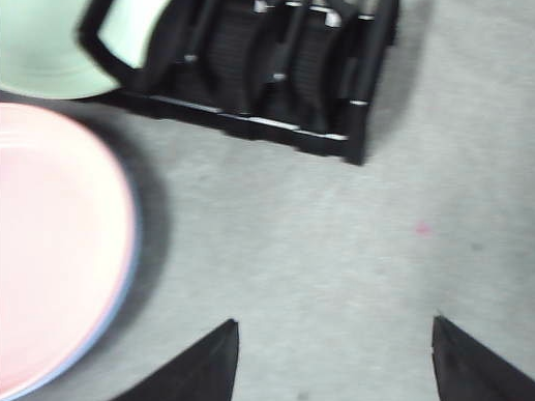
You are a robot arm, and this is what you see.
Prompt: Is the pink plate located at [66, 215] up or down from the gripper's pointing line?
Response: down

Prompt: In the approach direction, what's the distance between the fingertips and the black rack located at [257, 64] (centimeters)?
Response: 24.7 cm

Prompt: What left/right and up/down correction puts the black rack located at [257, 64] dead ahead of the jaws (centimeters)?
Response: left 5.5 cm / up 5.5 cm

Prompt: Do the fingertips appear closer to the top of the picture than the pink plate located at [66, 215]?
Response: no

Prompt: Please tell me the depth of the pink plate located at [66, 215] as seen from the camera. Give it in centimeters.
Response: 32.6 cm

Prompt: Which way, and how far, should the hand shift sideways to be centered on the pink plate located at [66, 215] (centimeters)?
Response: left 18.5 cm

